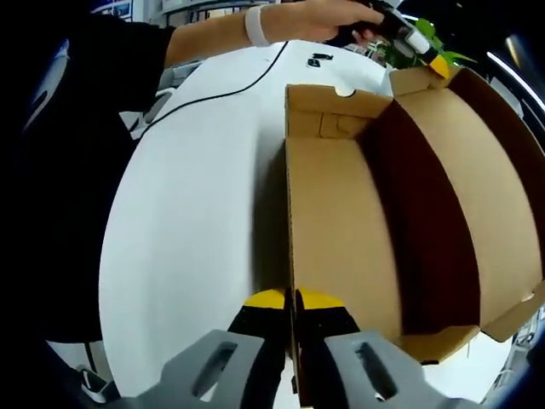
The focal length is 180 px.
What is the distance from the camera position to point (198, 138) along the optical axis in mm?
247

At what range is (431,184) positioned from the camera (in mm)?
146

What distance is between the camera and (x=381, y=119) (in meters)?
0.214

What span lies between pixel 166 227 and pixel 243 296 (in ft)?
0.385

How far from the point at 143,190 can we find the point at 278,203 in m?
0.189

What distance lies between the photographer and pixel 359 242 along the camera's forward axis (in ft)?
0.603

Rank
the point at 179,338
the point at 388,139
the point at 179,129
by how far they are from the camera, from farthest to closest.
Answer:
the point at 179,129, the point at 388,139, the point at 179,338

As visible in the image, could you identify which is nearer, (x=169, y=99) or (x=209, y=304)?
(x=209, y=304)

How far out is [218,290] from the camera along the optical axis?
154 mm

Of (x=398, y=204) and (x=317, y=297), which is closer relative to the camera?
(x=317, y=297)

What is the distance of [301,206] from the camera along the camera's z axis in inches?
7.88

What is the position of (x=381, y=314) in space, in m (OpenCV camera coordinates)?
(0.105, 0.116, 0.148)

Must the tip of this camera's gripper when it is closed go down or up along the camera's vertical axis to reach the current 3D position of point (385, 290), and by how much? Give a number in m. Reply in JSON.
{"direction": "down", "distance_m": 0.037}

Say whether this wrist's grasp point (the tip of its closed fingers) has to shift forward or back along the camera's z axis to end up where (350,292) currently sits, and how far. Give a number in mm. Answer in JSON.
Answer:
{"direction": "forward", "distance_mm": 31}

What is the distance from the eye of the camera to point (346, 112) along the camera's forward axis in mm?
211

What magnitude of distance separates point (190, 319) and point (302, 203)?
0.176 m

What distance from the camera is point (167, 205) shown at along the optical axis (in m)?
0.187

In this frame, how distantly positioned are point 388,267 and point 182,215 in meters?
0.245

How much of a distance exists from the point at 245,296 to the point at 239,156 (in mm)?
178

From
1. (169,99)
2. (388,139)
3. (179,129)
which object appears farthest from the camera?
(169,99)

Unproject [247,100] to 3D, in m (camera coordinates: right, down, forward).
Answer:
(-0.076, -0.220, 0.317)

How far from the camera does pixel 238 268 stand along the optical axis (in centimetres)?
16.7

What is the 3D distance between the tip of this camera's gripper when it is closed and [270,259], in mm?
55

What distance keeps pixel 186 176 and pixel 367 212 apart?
0.236m

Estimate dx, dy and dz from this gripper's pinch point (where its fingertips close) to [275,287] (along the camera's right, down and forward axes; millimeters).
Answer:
(-20, 23, 36)

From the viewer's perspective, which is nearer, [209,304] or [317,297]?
[317,297]

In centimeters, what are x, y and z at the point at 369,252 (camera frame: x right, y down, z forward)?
(9.4, 5.0, 17.9)
